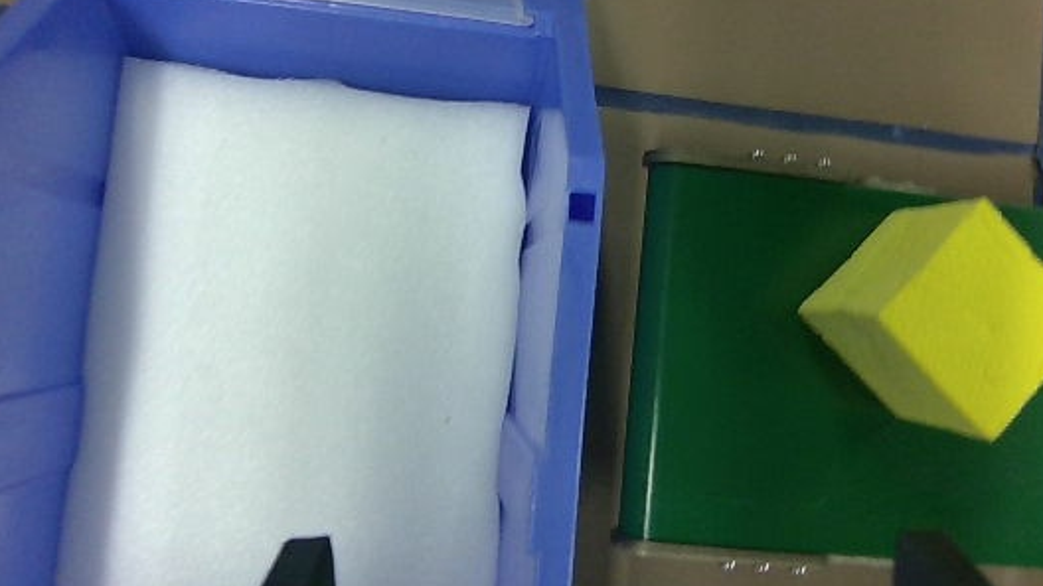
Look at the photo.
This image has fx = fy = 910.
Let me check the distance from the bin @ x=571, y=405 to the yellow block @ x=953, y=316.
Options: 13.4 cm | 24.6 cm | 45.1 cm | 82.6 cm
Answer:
13.4 cm
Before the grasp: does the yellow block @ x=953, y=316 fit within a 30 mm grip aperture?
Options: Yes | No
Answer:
No
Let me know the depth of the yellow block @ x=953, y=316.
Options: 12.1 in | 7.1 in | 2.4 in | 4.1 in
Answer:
12.1 in
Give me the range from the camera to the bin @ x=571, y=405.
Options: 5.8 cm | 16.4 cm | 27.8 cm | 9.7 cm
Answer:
27.8 cm
